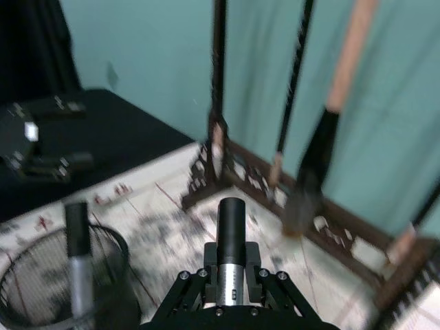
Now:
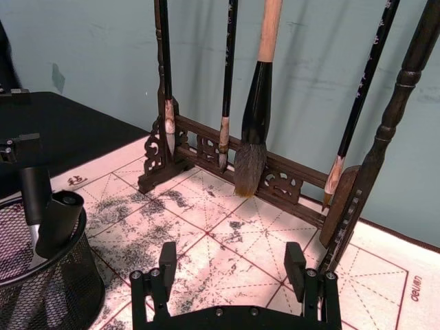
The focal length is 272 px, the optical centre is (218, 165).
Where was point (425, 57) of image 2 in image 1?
out of view
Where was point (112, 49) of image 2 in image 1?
[165, 55]
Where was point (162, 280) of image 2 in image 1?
on the gripper
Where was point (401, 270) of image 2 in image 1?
out of view
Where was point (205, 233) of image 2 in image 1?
hidden
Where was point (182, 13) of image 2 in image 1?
[240, 25]
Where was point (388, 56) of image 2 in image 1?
out of view
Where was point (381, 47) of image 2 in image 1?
out of view
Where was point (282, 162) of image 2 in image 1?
[339, 212]
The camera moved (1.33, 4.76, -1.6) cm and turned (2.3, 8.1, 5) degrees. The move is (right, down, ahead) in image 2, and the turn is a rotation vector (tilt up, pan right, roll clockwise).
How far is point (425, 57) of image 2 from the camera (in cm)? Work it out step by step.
In image 1: out of view, so can't triangulate
Depth: about 17.0 cm
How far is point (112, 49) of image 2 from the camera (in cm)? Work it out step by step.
In image 1: (165, 55)
Lens distortion: small
Without the rotation = (165, 55) rotated by (-2.3, -8.1, -5) degrees = (116, 70)
Parallax in y = 70 - 49 = 21 px
Pixels from centre = 70 - 165 = -95 px
Depth = (focal length * move down - pixels from centre * move ahead) / parallax = (272 * 4.76 - (-95) * (-1.6)) / 21 = (1294.72 - 152) / 21 = 1142.72 / 21 = 54.4 cm
